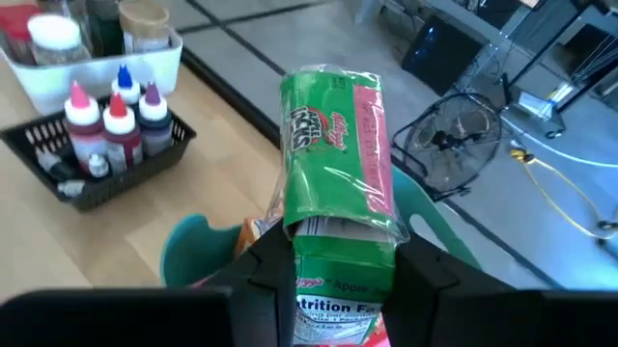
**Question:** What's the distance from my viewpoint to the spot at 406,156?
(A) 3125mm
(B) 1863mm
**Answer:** B

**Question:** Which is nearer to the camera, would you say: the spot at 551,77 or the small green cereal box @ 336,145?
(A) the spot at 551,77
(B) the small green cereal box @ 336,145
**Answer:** B

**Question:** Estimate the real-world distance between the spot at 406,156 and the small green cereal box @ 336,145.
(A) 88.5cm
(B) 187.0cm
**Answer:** B

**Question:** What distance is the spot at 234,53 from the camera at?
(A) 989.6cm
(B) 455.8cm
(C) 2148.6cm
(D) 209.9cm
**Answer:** D

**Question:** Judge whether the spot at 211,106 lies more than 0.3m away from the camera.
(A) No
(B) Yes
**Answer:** B

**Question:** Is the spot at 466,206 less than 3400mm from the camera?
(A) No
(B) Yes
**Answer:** B

